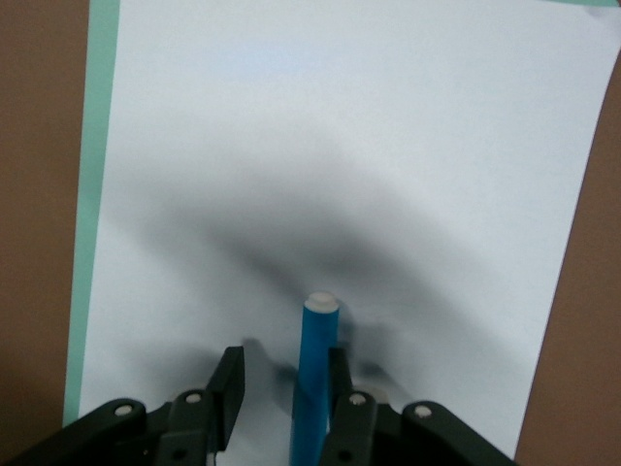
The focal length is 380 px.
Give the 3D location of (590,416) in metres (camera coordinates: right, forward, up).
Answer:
(0.131, 0.175, -0.086)

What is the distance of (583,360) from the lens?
17.2 centimetres

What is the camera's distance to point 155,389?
7.14 inches

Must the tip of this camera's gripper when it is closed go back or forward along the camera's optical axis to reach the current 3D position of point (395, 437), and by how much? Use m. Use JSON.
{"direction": "back", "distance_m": 0.058}

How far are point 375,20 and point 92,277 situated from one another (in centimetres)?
17.2

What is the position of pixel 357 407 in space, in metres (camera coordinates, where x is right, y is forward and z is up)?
(0.014, 0.113, -0.052)

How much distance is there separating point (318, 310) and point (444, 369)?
0.068m

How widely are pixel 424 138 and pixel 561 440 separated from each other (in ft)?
0.514

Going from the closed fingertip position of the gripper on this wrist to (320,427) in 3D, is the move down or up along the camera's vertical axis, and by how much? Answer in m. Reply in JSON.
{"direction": "down", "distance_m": 0.026}

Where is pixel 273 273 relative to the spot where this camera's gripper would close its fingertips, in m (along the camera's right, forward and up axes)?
(-0.007, 0.008, 0.042)

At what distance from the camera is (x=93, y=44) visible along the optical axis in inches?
6.46

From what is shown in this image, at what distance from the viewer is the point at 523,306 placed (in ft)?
0.555

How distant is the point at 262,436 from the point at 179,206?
11.7 cm

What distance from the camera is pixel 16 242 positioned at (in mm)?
177

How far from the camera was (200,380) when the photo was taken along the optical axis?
18.0cm

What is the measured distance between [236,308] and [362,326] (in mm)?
59

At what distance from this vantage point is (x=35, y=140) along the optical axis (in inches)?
6.73

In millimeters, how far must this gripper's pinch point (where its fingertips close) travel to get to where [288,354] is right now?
13

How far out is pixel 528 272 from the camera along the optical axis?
16.7 centimetres

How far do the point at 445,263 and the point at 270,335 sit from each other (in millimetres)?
87

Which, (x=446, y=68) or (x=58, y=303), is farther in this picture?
(x=58, y=303)

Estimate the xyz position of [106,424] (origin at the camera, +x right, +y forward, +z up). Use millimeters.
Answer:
(-57, 103, -53)

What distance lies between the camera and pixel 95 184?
6.75 inches
